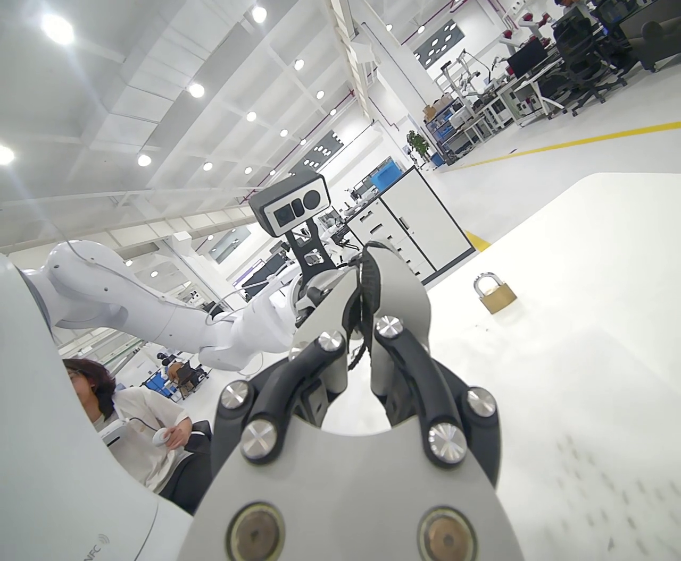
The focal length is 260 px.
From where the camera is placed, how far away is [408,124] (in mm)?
6264

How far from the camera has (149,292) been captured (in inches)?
17.19

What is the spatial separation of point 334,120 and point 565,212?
282.33 inches

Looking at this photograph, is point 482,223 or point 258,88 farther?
point 258,88

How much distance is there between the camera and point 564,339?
26.6cm

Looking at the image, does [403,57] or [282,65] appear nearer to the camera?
[282,65]

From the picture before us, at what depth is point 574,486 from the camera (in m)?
0.163

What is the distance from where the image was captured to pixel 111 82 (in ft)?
8.565

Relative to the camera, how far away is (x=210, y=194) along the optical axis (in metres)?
5.850

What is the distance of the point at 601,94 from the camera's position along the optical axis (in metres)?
3.084

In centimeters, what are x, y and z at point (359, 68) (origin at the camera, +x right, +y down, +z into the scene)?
(30.4, -438.4, 542.3)

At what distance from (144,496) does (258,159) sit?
22.965 feet

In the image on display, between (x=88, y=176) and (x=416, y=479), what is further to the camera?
(x=88, y=176)

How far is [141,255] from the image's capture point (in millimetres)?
4939

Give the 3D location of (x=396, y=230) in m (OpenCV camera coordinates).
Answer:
(0.526, -0.381, 2.583)

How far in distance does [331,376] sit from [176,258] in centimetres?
633.1

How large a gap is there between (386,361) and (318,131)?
7431mm
